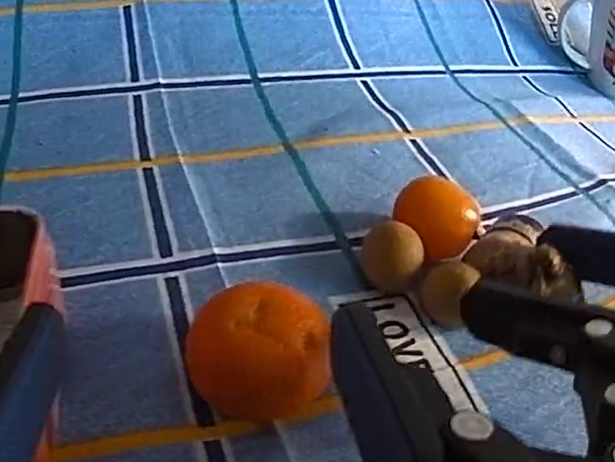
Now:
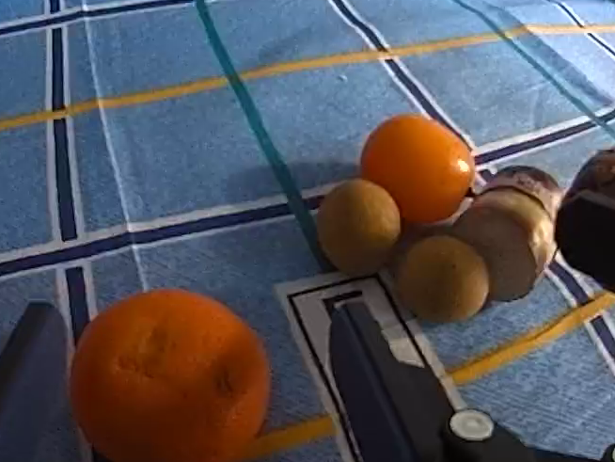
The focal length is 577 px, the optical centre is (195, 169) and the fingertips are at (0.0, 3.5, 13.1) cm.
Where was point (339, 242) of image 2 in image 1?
[377, 267]
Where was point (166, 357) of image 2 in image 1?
[270, 319]
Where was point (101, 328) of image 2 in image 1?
[214, 305]
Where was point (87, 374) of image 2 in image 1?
[207, 336]
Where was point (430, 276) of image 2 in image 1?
[447, 289]
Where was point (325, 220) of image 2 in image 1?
[367, 251]
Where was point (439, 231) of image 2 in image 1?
[452, 263]
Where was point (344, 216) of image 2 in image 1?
[382, 248]
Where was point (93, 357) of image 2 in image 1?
[211, 323]
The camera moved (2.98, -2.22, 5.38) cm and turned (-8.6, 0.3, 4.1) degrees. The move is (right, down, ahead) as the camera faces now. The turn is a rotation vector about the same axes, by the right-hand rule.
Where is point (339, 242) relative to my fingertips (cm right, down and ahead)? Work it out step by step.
In image 1: (377, 267)
Lens distortion: small
Corrected for the turn = (377, 267) rotated by (8.6, -0.3, -4.1) degrees = (375, 167)
Disparity in y = 167 - 242 = -75 px
Pixels from centre = 167 - 169 = -2 px
Depth = (focal length × move down - pixels from centre × move ahead) / disparity = (577 × (-2.22) - (-2) × 5.38) / (-75) = (-1280.94 - (-10.76)) / (-75) = -1270.18 / (-75) = 16.9 cm
Right of the camera = (x - centre x) × depth / focal length = (339 - 195) × 16.9 / 577 = 4.2 cm
Down from the camera = (y - centre y) × depth / focal length = (242 - 169) × 16.9 / 577 = 2.1 cm
Offset = (right, down, depth) - fingertips = (4.2, 2.1, 16.9) - (0.0, 3.5, 13.1) = (4.2, -1.4, 3.8) cm
Would the fingertips close on that exact spot? no
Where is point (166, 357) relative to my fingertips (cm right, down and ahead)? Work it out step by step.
In image 1: (270, 319)
Lens distortion: small
Corrected for the turn = (270, 319) rotated by (8.6, -0.3, -4.1) degrees = (272, 224)
Disparity in y = 224 - 357 = -133 px
Pixels from centre = 224 - 169 = 55 px
Depth = (focal length × move down - pixels from centre × move ahead) / disparity = (577 × (-2.22) - 55 × 5.38) / (-133) = (-1280.94 - 295.9) / (-133) = -1576.84 / (-133) = 11.9 cm
Right of the camera = (x - centre x) × depth / focal length = (166 - 195) × 11.9 / 577 = -0.6 cm
Down from the camera = (y - centre y) × depth / focal length = (357 - 169) × 11.9 / 577 = 3.9 cm
Offset = (right, down, depth) - fingertips = (-0.6, 3.9, 11.9) - (0.0, 3.5, 13.1) = (-0.6, 0.4, -1.2) cm
Would the fingertips close on that exact spot? yes
